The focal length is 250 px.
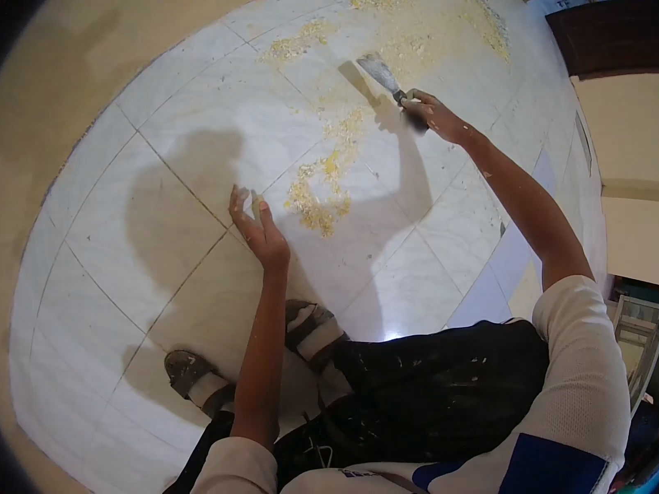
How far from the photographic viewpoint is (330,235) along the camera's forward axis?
1.711 ft

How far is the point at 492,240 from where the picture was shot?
2.291 ft

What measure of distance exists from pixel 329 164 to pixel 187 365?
51.6cm

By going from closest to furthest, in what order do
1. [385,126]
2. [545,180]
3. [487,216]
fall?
1. [385,126]
2. [487,216]
3. [545,180]

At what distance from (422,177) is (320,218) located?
0.924 ft

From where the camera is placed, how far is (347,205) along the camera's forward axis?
0.53 metres

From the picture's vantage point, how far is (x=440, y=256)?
0.63m

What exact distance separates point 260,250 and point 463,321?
65.7 centimetres

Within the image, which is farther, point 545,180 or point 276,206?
point 545,180

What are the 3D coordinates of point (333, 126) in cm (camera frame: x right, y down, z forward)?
(0.5, -25.4, 49.5)

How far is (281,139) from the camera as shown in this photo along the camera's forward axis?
465mm

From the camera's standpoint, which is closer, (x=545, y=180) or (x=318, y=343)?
(x=318, y=343)

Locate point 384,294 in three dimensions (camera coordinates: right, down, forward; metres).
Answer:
(0.129, 0.111, 0.582)

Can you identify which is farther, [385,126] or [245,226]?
[385,126]

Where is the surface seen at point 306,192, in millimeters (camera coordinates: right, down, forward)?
(-46, -108, 494)

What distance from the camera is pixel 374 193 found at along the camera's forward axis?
54.6 centimetres

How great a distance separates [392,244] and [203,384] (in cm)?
53.1

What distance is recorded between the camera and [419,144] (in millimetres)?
571

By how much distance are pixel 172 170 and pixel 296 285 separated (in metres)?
0.34

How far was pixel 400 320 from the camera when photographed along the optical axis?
605 mm

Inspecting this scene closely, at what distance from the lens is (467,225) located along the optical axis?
651 millimetres

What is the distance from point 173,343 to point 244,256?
0.812 ft

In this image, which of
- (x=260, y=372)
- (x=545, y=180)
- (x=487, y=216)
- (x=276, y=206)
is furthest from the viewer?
(x=545, y=180)
